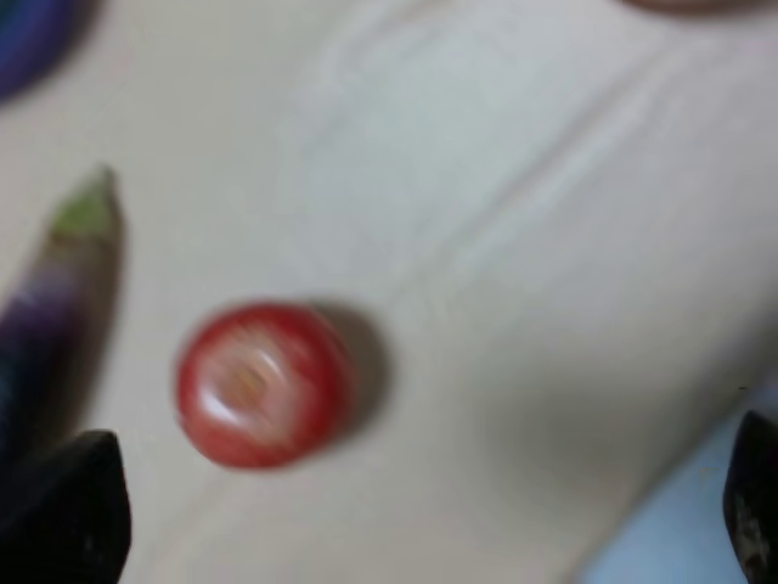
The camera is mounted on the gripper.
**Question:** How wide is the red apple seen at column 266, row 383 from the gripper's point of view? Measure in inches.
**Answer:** 2.8 in

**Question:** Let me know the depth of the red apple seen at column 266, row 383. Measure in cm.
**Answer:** 28.6 cm

